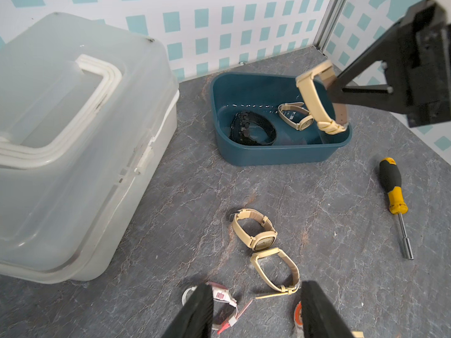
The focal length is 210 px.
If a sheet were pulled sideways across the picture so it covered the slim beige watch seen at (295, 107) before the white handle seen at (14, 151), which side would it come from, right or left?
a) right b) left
a
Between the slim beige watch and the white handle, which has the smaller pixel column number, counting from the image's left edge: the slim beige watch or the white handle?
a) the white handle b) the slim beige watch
a
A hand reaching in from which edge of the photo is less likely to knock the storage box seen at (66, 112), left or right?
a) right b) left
a
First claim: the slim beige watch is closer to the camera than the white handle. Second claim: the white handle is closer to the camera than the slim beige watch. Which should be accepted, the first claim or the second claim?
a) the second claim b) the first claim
a
